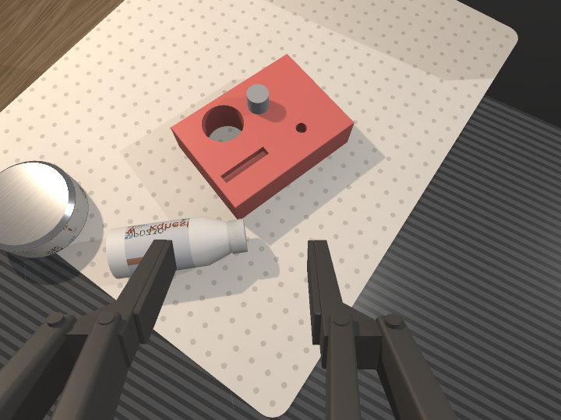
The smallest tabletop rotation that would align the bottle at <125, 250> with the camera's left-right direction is 9°.
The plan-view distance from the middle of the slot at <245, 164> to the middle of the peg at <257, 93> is 6 cm.
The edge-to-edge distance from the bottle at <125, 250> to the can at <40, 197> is 4 cm.
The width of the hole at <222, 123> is 4 cm.
